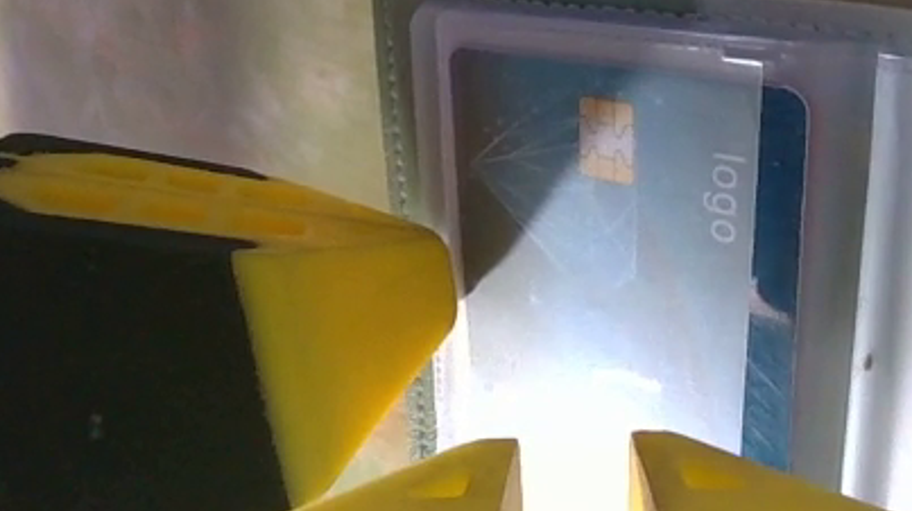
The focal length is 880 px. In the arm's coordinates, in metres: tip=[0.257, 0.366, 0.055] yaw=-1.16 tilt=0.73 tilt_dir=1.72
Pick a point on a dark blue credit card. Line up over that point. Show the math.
Dark blue credit card: at (630, 197)
Where the gripper would land: (713, 372)
Gap right in the picture ≈ -0.011 m
Gap up in the picture ≈ 0.021 m
Picture right, in the arm's axes = (cos(yaw), sin(yaw)) = (cos(-1.16), sin(-1.16)) = (0.399, -0.917)
Picture up, in the arm's axes = (-sin(yaw), cos(yaw)) = (0.917, 0.399)
Move = gap right × picture right + gap up × picture up = -0.011 × (0.399, -0.917) + 0.021 × (0.917, 0.399) = (0.015, 0.018) m
Goal = tip + move = (0.257, 0.366) + (0.015, 0.018) = (0.272, 0.384) m
Length of the move = √(0.015² + 0.018²) = 0.023 m
Already lined up (within 0.02 m)? 0.023 ≥ 0.02, so no
